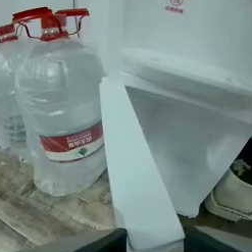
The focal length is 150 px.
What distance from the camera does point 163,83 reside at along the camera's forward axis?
0.748ft

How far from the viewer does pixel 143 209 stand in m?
0.098

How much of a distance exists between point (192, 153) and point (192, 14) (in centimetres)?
29.4

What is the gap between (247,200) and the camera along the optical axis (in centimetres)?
30.9

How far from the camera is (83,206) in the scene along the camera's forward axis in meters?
0.470

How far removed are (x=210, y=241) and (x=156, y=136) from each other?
31.6 cm

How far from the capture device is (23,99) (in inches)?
13.55

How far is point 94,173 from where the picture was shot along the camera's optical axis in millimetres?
518

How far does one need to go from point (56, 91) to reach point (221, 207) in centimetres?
54.5

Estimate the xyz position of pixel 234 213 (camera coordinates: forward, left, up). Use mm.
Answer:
(346, -329, -266)

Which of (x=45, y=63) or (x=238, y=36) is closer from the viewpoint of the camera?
(x=238, y=36)

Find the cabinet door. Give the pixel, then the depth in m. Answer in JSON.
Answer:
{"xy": [138, 172], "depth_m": 0.118}

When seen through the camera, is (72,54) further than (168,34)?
Yes

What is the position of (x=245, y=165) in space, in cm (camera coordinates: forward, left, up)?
(40.3, -39.8, -12.2)

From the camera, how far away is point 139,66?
9.05 inches

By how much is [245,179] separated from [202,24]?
0.449 m

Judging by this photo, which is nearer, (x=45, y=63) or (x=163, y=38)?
(x=163, y=38)

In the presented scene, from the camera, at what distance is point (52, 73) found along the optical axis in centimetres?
32.5
